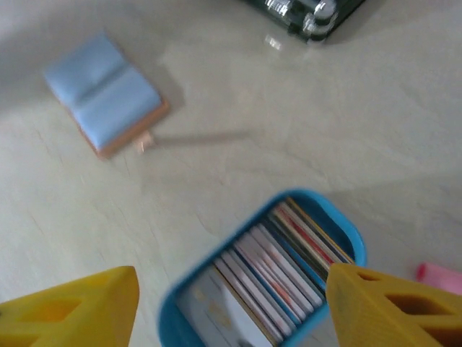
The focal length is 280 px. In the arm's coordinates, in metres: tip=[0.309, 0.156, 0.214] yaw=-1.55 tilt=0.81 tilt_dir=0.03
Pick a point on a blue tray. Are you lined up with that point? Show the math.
Blue tray: at (177, 332)
Spot straight below the gripper: (234, 280)
Error right in the image ≈ -0.051 m
Error up in the image ≈ -0.044 m
Image right, in the arm's axes = (cos(yaw), sin(yaw)) = (cos(-1.55), sin(-1.55)) = (0.021, -1.000)
Image up, in the arm's axes = (-sin(yaw), cos(yaw)) = (1.000, 0.021)
Move = error right × image right + error up × image up = -0.051 × (0.021, -1.000) + (-0.044) × (1.000, 0.021) = (-0.045, 0.050) m
Goal = tip + move = (0.309, 0.156) + (-0.045, 0.050) = (0.264, 0.206) m
Distance to move = √((-0.045)² + 0.050²) = 0.067 m
Lined up (within 0.02 m)? 0.067 ≥ 0.02, so no
